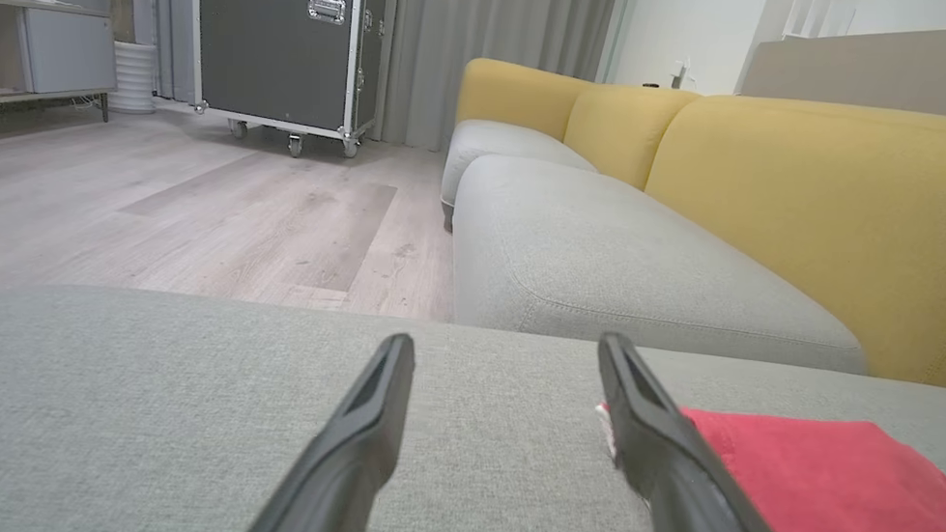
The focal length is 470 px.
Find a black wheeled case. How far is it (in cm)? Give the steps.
Pixel: (280, 28)
Edge pixels: (199, 50), (361, 50)
Span in the image = 361 - 199 = 162 px
True span ≈ 73.8 cm
Distance from the camera = focal length * true span / span in the image = 470 * 73.8 / 162 = 214.1 cm
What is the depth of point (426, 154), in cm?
320.1
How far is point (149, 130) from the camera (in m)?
2.25
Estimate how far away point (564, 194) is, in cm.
100.4
